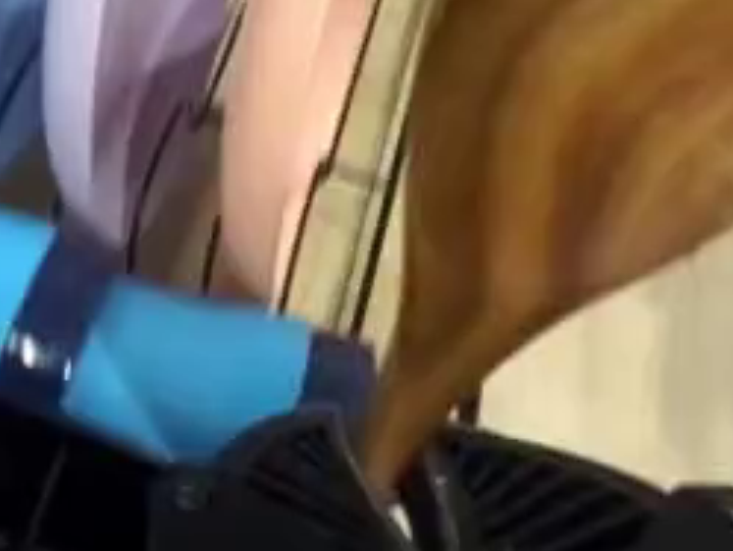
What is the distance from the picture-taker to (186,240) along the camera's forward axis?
410 mm

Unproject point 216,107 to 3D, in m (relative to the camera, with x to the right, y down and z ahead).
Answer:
(-0.062, -0.070, 0.447)

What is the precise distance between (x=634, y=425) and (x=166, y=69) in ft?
0.786

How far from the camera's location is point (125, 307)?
0.289 meters

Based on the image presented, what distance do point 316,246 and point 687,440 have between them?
16.7 centimetres

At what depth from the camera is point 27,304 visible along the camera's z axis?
27.1 cm

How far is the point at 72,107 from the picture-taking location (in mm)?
266

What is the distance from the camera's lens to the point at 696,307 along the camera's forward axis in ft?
1.652

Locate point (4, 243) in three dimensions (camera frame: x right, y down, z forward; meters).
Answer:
(-0.097, -0.009, 0.278)

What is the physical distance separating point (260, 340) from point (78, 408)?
5.4cm

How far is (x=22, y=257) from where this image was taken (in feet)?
0.910

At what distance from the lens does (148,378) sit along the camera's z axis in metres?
0.279

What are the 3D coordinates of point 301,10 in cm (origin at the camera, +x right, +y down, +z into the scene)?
(-1.6, -6.3, 26.3)

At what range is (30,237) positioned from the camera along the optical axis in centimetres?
28.4

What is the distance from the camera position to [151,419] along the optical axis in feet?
0.910
